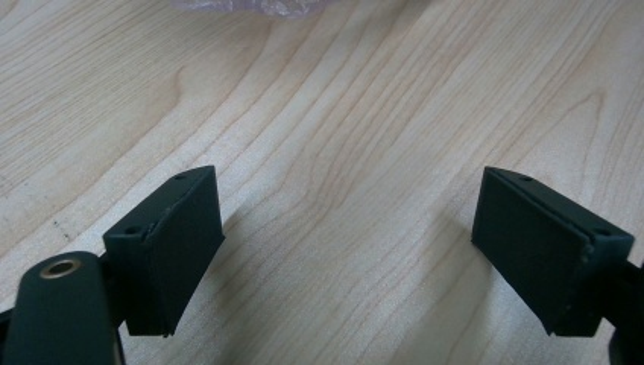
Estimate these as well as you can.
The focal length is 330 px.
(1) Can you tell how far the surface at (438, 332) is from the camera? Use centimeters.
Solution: It's 9.0 cm away.
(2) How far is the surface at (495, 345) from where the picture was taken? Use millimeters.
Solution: Somewhere near 88 mm.
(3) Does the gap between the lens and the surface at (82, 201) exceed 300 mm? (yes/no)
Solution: no
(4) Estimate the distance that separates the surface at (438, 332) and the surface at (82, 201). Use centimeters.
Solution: About 11.7 cm, straight-line.
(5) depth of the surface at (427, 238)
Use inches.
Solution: It's about 4.0 in away.
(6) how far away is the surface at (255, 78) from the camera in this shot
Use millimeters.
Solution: Somewhere near 130 mm.
